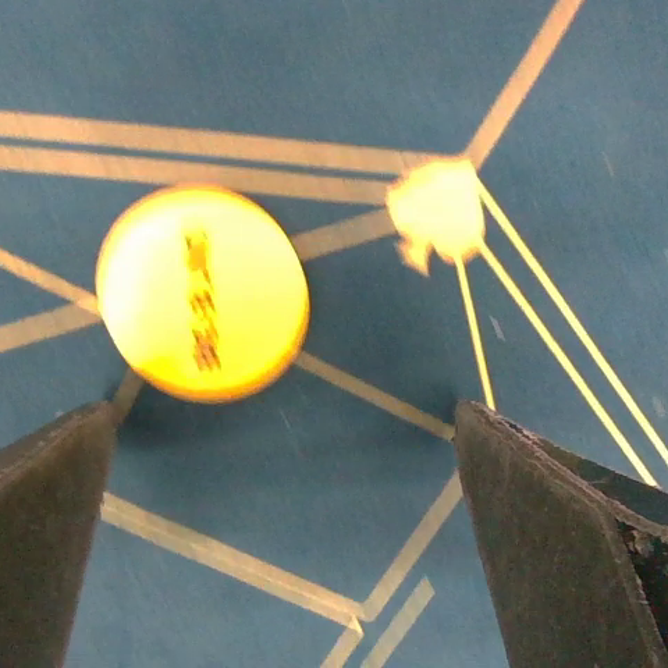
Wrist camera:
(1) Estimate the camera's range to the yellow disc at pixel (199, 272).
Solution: 0.138 meters
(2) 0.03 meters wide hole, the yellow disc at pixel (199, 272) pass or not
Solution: no
